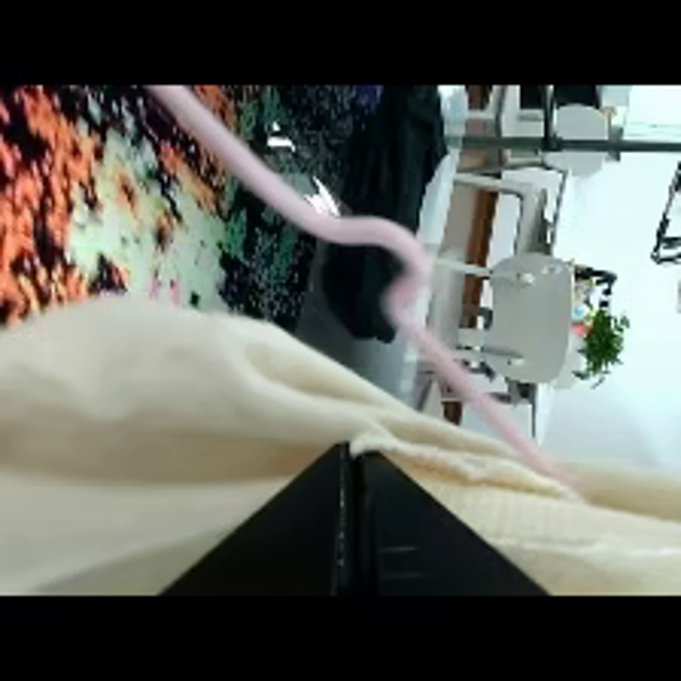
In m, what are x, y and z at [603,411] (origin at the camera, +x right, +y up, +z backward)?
(1.554, -0.339, -4.094)

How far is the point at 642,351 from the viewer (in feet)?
13.177

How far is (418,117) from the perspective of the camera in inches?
35.50

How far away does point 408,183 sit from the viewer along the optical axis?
0.902 metres

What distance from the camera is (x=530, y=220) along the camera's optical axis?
136.85 inches

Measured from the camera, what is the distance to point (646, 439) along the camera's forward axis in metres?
4.023

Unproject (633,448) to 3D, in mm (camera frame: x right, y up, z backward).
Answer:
(1705, -538, -4045)

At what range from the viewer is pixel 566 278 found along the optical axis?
2810 millimetres

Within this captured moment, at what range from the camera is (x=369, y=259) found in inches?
32.53

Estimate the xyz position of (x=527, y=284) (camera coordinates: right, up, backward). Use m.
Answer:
(0.792, 0.268, -2.880)

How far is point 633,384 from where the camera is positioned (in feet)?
13.248

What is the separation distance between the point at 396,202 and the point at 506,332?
2.139 meters

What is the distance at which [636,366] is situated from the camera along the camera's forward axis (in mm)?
4030
